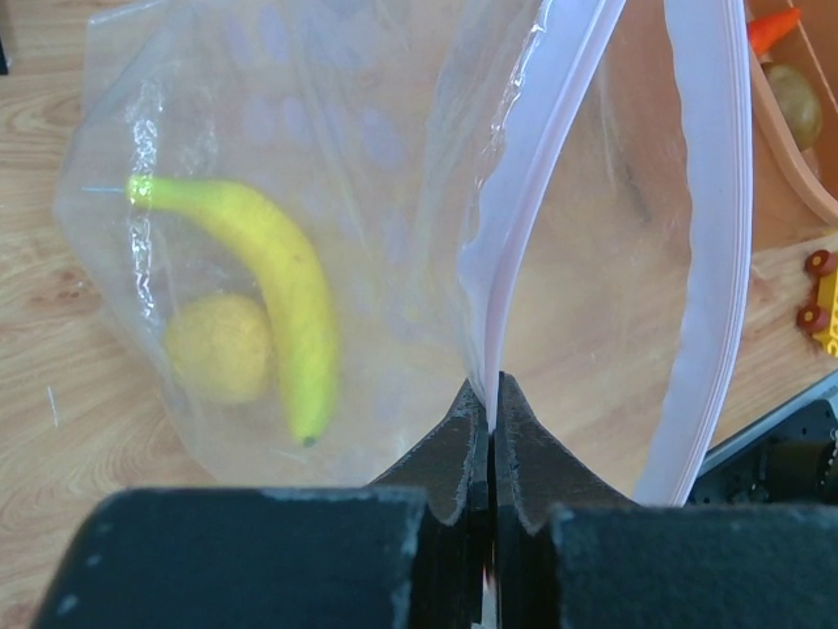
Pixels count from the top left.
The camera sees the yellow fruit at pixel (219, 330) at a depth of 33 cm.
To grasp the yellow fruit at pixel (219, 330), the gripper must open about 6 cm.
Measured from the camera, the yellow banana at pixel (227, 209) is 35 cm away.
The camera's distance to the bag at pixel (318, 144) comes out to 39 cm.
